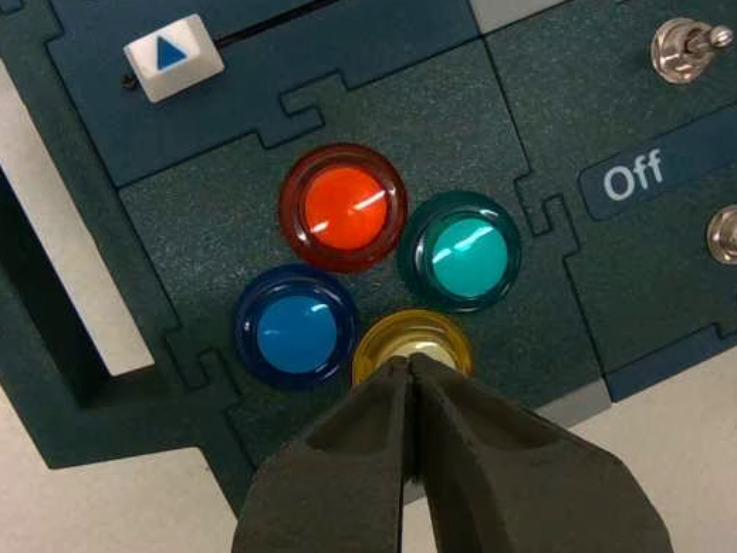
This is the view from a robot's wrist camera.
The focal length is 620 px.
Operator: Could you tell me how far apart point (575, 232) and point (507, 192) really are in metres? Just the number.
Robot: 0.023
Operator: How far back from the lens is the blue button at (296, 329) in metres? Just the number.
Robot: 0.154
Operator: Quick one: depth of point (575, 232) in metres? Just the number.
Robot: 0.169
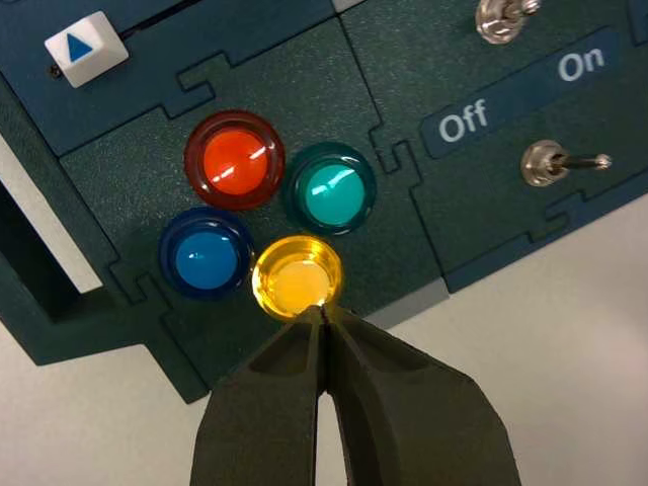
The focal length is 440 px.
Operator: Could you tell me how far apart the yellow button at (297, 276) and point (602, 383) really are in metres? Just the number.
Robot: 0.278
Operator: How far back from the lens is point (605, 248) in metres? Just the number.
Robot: 0.288
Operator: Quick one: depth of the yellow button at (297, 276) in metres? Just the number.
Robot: 0.153
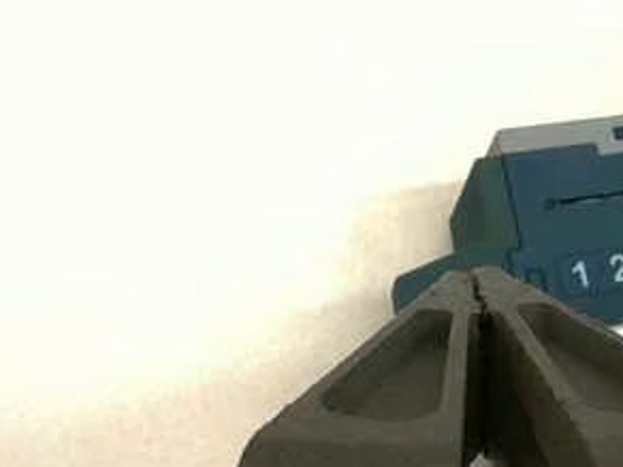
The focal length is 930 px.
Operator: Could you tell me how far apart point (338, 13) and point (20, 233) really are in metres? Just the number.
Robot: 0.174
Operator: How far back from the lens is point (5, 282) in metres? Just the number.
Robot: 0.399
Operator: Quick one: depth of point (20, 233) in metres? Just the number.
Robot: 0.406
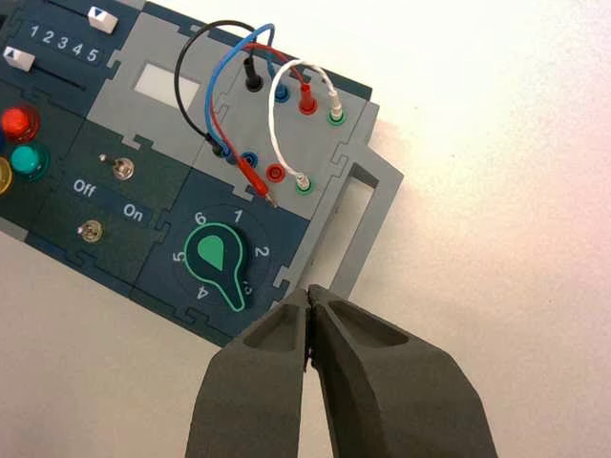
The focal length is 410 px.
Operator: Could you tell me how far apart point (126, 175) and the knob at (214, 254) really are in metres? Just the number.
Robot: 0.102
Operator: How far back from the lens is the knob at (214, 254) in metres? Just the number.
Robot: 0.276
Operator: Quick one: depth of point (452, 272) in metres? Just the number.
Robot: 0.364
